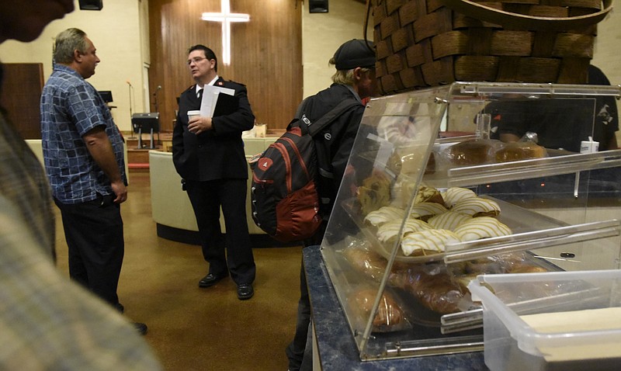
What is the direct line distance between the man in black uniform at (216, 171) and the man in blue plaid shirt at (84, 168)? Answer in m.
~1.01 metres
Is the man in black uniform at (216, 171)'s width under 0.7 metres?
Yes.
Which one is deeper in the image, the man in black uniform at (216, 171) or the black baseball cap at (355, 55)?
The man in black uniform, I'd say.
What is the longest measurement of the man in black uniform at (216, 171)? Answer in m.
I make the man in black uniform at (216, 171) about 1.87 metres.
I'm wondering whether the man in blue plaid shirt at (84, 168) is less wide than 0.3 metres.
No.
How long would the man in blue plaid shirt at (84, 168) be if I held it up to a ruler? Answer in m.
Best guess, 1.77 metres.
